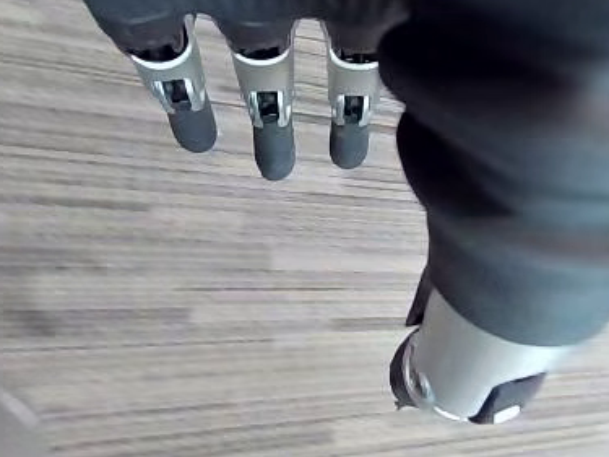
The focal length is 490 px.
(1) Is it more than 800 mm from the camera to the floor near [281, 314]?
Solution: no
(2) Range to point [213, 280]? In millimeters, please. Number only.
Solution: 539
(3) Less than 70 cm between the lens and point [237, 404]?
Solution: yes
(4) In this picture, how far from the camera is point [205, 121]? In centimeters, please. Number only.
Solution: 17.5
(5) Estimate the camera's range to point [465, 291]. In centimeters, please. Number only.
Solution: 8.5
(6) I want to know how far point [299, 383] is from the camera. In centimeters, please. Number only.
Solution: 55.0
